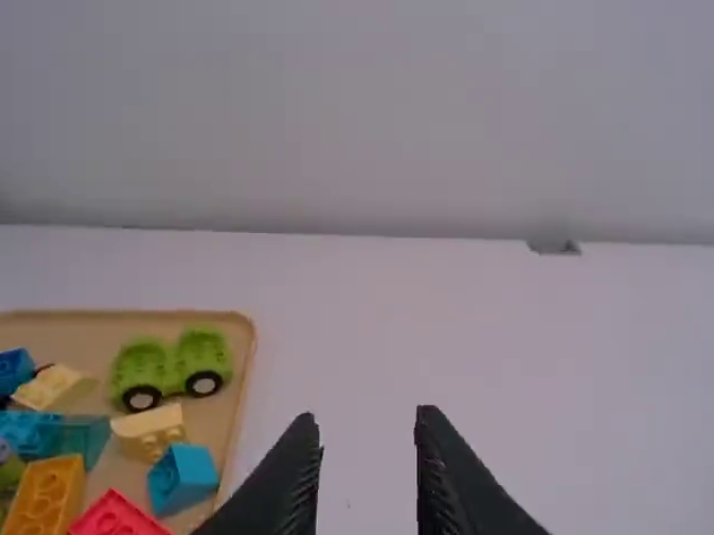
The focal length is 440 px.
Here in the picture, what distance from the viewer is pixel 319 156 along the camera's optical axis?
54.7 cm

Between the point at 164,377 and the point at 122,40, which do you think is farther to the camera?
the point at 122,40

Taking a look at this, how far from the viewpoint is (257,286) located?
0.493 m

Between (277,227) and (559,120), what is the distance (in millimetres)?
378

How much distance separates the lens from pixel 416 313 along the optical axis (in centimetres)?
46.3

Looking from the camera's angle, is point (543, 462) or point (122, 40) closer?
point (543, 462)

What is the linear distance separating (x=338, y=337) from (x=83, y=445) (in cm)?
22.2

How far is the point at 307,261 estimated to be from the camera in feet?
1.744

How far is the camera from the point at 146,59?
482 mm

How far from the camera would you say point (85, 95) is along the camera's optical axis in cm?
50.5

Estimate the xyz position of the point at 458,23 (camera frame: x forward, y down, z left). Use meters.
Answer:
(0.460, -0.256, -0.107)

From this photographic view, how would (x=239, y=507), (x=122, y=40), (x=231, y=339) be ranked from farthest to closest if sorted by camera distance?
(x=122, y=40) → (x=231, y=339) → (x=239, y=507)

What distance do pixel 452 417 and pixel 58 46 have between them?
1.793 feet

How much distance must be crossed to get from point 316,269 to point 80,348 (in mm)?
246

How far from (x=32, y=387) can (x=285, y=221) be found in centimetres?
33.5

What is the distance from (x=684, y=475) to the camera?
32.4 cm

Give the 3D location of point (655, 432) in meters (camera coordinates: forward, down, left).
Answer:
(0.353, 0.136, -0.246)

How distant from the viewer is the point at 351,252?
0.549 meters

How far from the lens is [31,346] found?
41.1cm

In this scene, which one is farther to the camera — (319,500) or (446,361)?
(446,361)

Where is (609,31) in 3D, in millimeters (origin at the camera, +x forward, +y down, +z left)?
(461, -252, -268)

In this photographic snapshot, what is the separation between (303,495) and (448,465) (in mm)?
25

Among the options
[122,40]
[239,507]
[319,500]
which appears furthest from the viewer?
[122,40]
